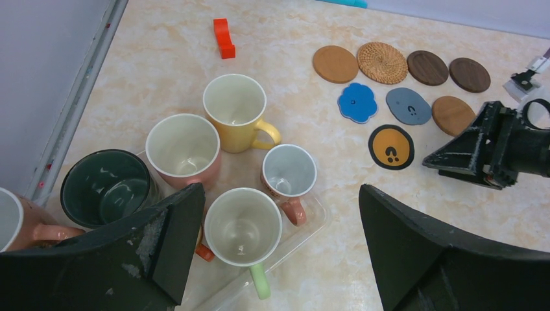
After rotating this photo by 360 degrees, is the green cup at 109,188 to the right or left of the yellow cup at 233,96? left
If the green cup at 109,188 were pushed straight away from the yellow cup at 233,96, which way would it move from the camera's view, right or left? left
